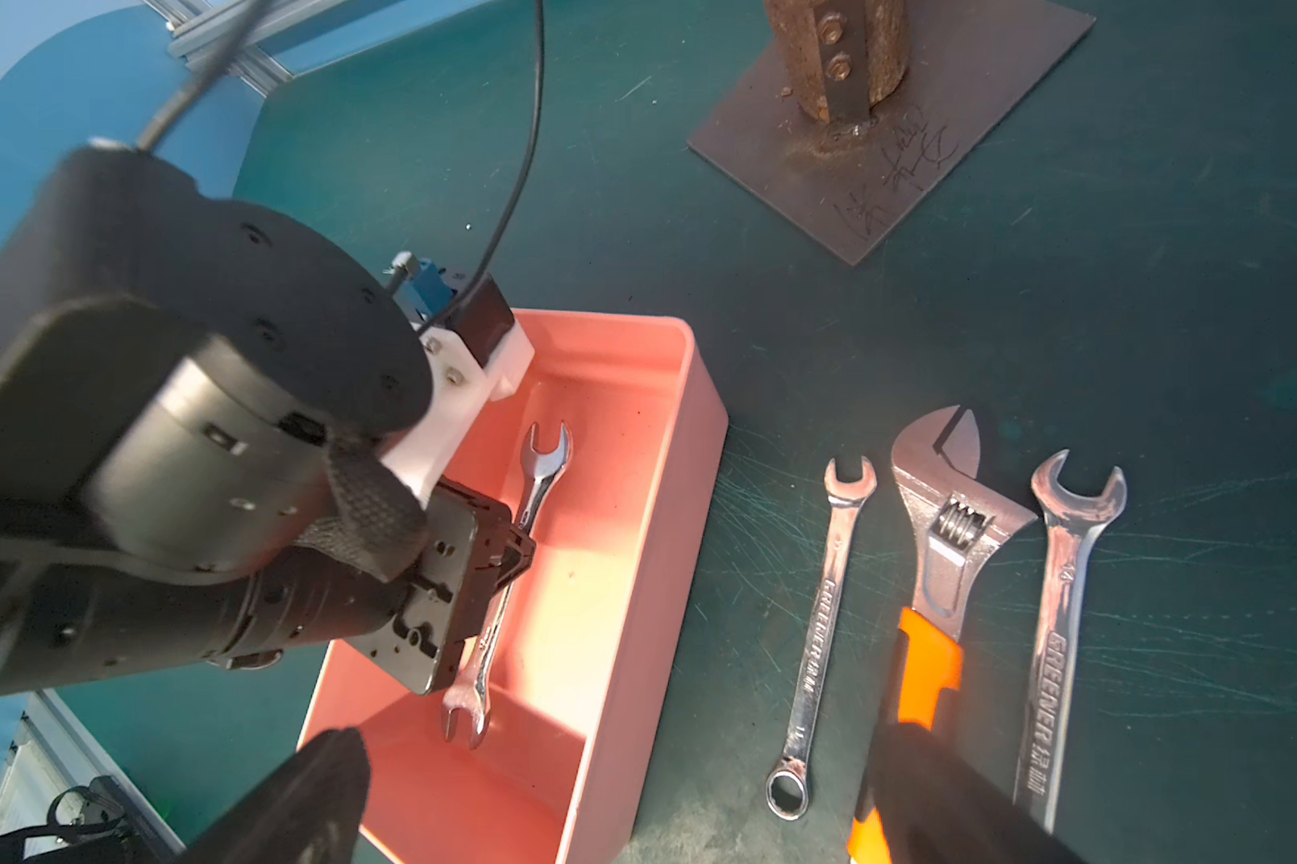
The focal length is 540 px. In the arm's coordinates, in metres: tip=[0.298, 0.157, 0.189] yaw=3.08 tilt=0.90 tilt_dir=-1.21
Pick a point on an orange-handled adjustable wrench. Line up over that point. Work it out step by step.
Orange-handled adjustable wrench: pixel (938, 587)
Spot straight below the gripper: (789, 713)
Gap right in the image ≈ 0.066 m
Gap up in the image ≈ 0.048 m
Image right, in the arm's axes = (cos(yaw), sin(yaw)) = (cos(3.08), sin(3.08)) = (-0.998, 0.062)
Image up, in the arm's axes = (-sin(yaw), cos(yaw)) = (-0.062, -0.998)
Move = gap right × image right + gap up × image up = 0.066 × (-0.998, 0.062) + 0.048 × (-0.062, -0.998) = (-0.069, -0.044) m
New position = tip + move = (0.298, 0.157) + (-0.069, -0.044) = (0.229, 0.113) m
Length of the move = √((-0.069)² + (-0.044)²) = 0.082 m
Lined up before the move (within 0.02 m)? 0.082 ≥ 0.02, so no
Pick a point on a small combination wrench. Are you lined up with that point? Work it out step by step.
Small combination wrench: pixel (824, 621)
Spot straight below the gripper: (789, 713)
Gap right in the image ≈ 0.020 m
Gap up in the image ≈ 0.037 m
Image right, in the arm's axes = (cos(yaw), sin(yaw)) = (cos(3.08), sin(3.08)) = (-0.998, 0.062)
Image up, in the arm's axes = (-sin(yaw), cos(yaw)) = (-0.062, -0.998)
Move = gap right × image right + gap up × image up = 0.020 × (-0.998, 0.062) + 0.037 × (-0.062, -0.998) = (-0.022, -0.036) m
New position = tip + move = (0.298, 0.157) + (-0.022, -0.036) = (0.276, 0.121) m
Length of the move = √((-0.022)² + (-0.036)²) = 0.042 m
Lined up (within 0.02 m)? 0.042 ≥ 0.02, so no
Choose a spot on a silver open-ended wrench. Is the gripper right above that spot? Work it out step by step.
Silver open-ended wrench: pixel (544, 470)
Spot straight below the gripper: (789, 713)
Gap right in the image ≈ -0.131 m
Gap up in the image ≈ 0.126 m
Image right, in the arm's axes = (cos(yaw), sin(yaw)) = (cos(3.08), sin(3.08)) = (-0.998, 0.062)
Image up, in the arm's axes = (-sin(yaw), cos(yaw)) = (-0.062, -0.998)
Move = gap right × image right + gap up × image up = -0.131 × (-0.998, 0.062) + 0.126 × (-0.062, -0.998) = (0.123, -0.134) m
New position = tip + move = (0.298, 0.157) + (0.123, -0.134) = (0.421, 0.023) m
Length of the move = √(0.123² + (-0.134)²) = 0.182 m
Lined up (within 0.02 m)? 0.182 ≥ 0.02, so no
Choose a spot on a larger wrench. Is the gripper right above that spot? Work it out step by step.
Larger wrench: pixel (1062, 604)
Spot straight below the gripper: (789, 713)
Gap right in the image ≈ 0.107 m
Gap up in the image ≈ 0.041 m
Image right, in the arm's axes = (cos(yaw), sin(yaw)) = (cos(3.08), sin(3.08)) = (-0.998, 0.062)
Image up, in the arm's axes = (-sin(yaw), cos(yaw)) = (-0.062, -0.998)
Move = gap right × image right + gap up × image up = 0.107 × (-0.998, 0.062) + 0.041 × (-0.062, -0.998) = (-0.109, -0.034) m
New position = tip + move = (0.298, 0.157) + (-0.109, -0.034) = (0.189, 0.123) m
Length of the move = √((-0.109)² + (-0.034)²) = 0.114 m
Lined up (within 0.02 m)? 0.114 ≥ 0.02, so no
